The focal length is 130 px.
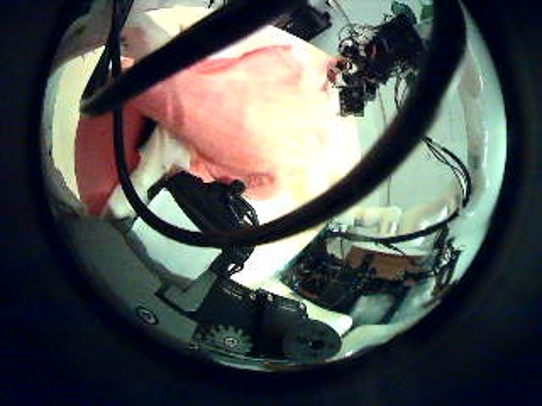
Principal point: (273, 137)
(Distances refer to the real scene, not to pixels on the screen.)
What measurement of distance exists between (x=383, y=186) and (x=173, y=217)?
1543 mm

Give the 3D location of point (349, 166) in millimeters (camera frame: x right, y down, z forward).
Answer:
(391, 151, 585)

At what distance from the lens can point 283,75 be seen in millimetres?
359

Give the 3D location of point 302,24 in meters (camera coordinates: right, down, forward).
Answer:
(0.280, -1.081, 0.952)

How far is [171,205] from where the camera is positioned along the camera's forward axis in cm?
16.1

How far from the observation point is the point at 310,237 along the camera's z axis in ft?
1.181

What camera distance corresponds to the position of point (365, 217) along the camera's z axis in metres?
0.393

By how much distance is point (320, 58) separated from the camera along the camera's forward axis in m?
0.542

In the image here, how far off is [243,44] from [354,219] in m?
0.741

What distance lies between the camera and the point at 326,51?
3.758ft

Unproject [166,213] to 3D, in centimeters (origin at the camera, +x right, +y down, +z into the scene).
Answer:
(-17.8, 12.9, 15.1)

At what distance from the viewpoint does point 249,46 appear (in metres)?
0.298

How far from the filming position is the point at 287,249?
0.294 m

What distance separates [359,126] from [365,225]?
936 mm

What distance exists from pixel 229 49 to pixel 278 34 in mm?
232

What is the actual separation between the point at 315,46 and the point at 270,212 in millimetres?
1591

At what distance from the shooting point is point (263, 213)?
0.266m
